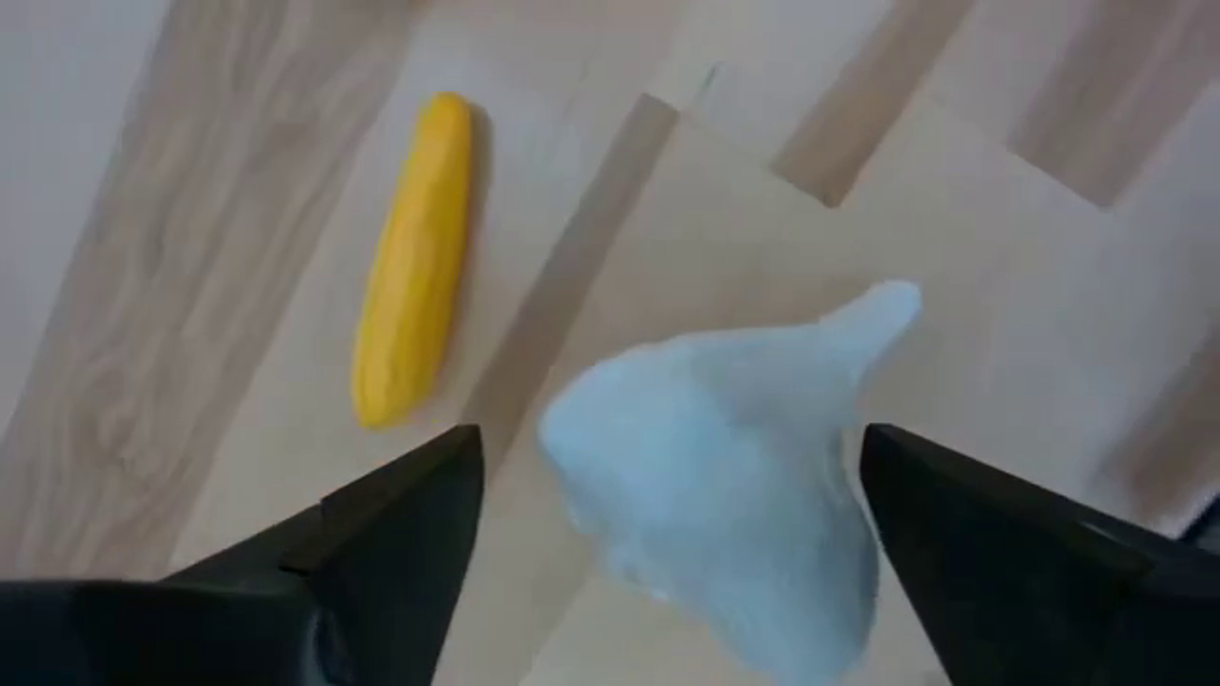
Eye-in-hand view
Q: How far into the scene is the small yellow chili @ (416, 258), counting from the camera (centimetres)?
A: approximately 11.5 cm
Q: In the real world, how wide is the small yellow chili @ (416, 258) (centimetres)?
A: approximately 1.7 cm
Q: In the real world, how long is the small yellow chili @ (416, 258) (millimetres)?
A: approximately 65 mm
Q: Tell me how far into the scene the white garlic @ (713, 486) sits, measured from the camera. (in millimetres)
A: approximately 84 mm
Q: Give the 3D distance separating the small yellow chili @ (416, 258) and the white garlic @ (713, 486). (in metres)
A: approximately 0.069 m
